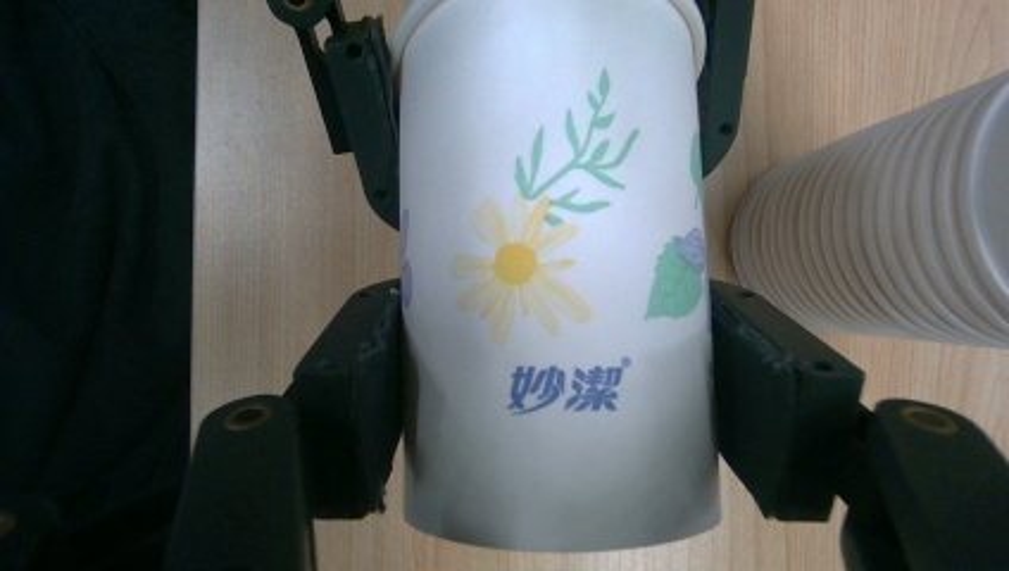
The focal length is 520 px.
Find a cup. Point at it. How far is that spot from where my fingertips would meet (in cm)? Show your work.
Where the fingertips would meet: at (544, 315), depth ~ 11.2 cm
Cup: at (562, 457), depth ~ 6.9 cm
Ahead = object depth - fingertip depth = 6.9 - 11.2 = -4.3 cm
Right of the fingertips ~ -0.1 cm
Down from the fingertips ~ 1.7 cm
Straight-line distance = sqrt(ahead**2 + right**2 + down**2) = sqrt((-4.3)**2 + (-0.1)**2 + 1.7**2) = 4.6 cm
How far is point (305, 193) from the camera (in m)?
0.200
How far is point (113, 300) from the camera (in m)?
0.219
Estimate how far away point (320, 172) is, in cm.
20.1
